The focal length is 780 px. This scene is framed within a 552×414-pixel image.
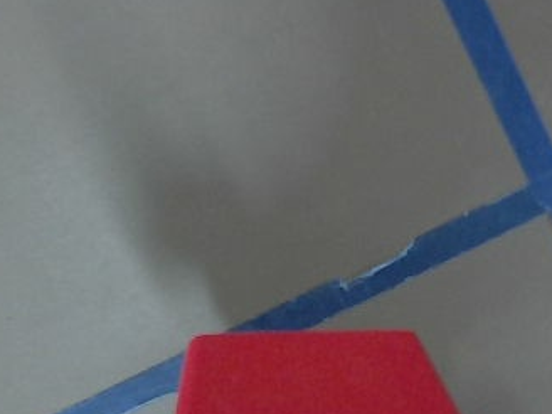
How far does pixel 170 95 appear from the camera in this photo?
0.680ft

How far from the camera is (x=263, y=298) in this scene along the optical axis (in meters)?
0.217

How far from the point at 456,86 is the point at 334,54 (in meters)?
0.033

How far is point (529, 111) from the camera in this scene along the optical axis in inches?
8.21

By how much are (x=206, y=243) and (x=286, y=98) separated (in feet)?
0.148

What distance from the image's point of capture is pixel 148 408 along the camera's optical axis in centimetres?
22.3

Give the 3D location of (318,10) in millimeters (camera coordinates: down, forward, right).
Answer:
(-51, 204, 11)

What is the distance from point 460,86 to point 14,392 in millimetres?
151

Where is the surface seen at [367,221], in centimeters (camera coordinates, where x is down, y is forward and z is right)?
(0.4, 21.4, 2.5)

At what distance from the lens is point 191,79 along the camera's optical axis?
20.7 cm

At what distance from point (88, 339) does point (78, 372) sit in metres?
0.011

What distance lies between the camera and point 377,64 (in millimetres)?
206

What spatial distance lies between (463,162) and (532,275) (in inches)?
1.46

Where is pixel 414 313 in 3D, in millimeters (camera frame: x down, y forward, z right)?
(30, 218, 38)

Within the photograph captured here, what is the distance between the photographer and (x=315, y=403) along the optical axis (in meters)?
0.132

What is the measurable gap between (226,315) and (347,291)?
0.113 feet

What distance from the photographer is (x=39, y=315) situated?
0.218 meters

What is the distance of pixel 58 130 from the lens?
0.209 metres
